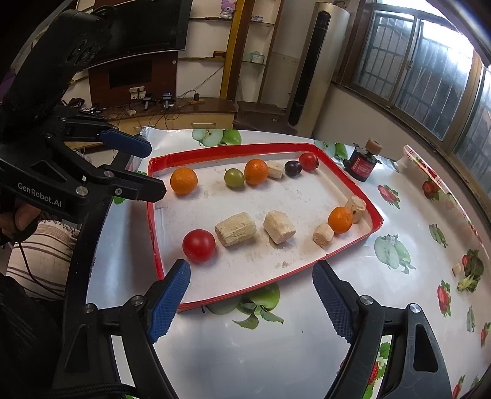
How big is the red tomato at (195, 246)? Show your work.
Physical size ≈ 3.1 cm
Edge pixels: (182, 246), (215, 246)
Size in the image = 215 − 182 = 33 px
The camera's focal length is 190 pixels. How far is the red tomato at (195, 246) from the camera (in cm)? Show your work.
Distance = focal length × physical size ÷ size in the image = 190 × 3.1 ÷ 33 = 17.8 cm
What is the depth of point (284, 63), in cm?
158.0
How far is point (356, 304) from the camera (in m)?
0.07
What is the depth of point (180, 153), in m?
0.25
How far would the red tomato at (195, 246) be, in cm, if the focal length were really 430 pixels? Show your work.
Distance = focal length × physical size ÷ size in the image = 430 × 3.1 ÷ 33 = 40.4 cm
